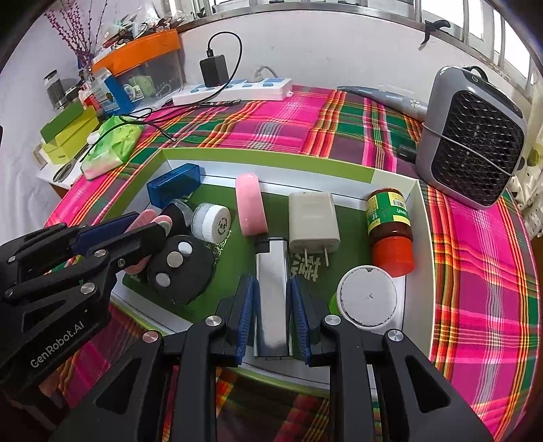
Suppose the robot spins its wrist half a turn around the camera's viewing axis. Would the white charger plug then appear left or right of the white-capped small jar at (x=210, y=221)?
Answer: left
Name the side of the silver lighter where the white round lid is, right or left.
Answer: right
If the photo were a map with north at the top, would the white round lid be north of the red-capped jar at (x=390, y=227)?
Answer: no
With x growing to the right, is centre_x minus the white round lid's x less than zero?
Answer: yes
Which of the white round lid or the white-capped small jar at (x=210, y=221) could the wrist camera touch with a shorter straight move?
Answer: the white round lid
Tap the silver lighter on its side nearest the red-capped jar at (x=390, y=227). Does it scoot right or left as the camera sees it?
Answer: left
